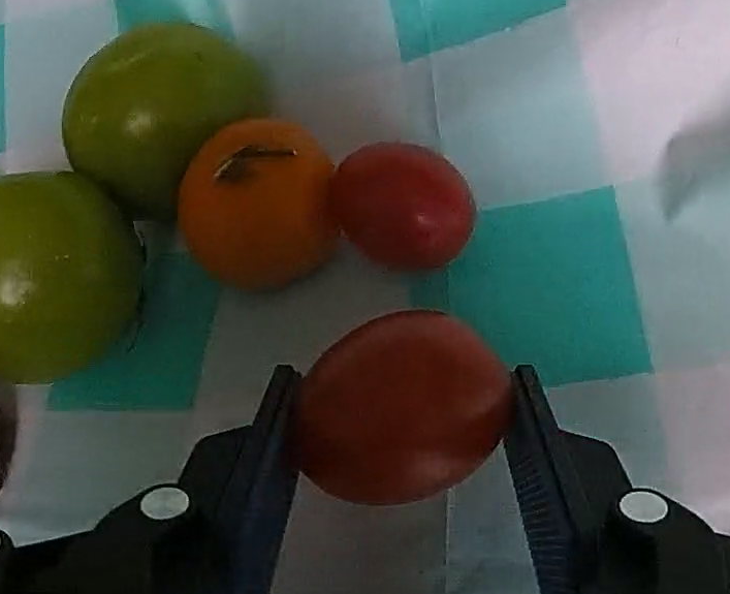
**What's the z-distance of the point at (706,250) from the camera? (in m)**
Close to 0.135 meters.

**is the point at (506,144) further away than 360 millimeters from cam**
No

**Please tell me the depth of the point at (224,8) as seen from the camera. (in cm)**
Roughly 19.7 centimeters.

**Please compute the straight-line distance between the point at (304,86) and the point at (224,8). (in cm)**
Around 4.1 centimeters.

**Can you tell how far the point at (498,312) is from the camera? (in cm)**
Around 14.7 centimeters.

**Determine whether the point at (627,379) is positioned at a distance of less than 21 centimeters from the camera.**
Yes

